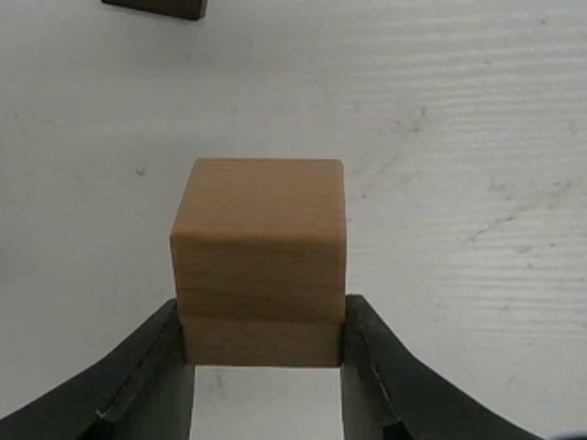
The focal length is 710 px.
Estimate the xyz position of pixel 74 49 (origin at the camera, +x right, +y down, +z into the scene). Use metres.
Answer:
(-0.070, -0.055, 0.226)

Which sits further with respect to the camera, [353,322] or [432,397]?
[353,322]

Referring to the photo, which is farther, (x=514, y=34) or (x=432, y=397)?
(x=514, y=34)

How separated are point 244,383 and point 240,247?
6.07 inches

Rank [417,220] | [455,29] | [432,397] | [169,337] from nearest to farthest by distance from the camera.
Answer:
1. [432,397]
2. [169,337]
3. [455,29]
4. [417,220]

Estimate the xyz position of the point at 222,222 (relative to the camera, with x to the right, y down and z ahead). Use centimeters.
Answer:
(-1.3, 0.0, 12.9)

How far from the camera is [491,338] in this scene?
0.262 m

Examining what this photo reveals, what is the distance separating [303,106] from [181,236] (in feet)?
0.377

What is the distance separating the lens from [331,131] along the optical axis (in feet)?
0.770

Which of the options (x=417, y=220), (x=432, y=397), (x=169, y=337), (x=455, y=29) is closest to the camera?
(x=432, y=397)

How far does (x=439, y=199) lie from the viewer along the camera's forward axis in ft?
0.797

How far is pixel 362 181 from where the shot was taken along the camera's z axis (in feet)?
0.790

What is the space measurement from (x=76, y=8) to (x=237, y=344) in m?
0.137

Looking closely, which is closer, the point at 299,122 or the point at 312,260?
the point at 312,260

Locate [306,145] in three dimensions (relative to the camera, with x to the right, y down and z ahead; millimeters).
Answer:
(5, -25, 237)

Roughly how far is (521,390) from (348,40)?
14.8 cm

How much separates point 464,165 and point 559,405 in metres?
0.106

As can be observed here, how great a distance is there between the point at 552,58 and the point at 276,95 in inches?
3.51

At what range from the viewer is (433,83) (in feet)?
0.751

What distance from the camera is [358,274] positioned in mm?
253

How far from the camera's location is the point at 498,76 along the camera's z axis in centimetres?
22.8

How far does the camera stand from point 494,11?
0.221 m

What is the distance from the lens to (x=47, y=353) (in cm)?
26.6
